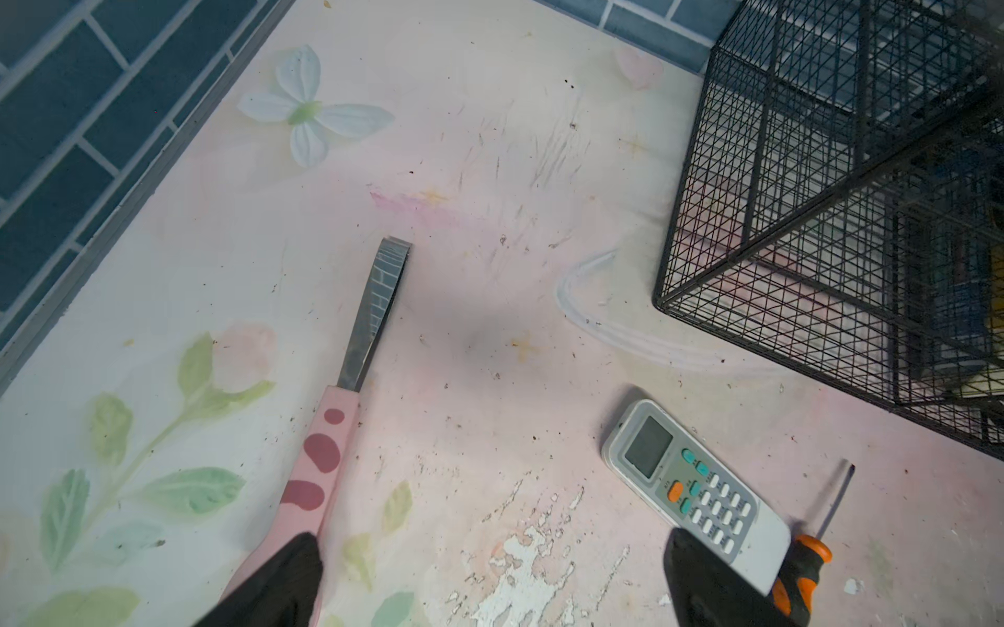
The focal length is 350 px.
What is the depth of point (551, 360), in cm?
26.9
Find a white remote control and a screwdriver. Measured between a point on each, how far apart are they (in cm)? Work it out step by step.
White remote control: pixel (660, 460), depth ≈ 24.5 cm
Screwdriver: pixel (810, 554), depth ≈ 24.4 cm
Difference across the image ≈ 12.1 cm
Depth difference = 24.5 − 24.4 = 0.1 cm
Distance = √(difference across the image² + depth difference²) = √(12.1² + 0.1²) = 12.1 cm
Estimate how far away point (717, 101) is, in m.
0.36
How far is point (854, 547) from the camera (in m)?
0.27
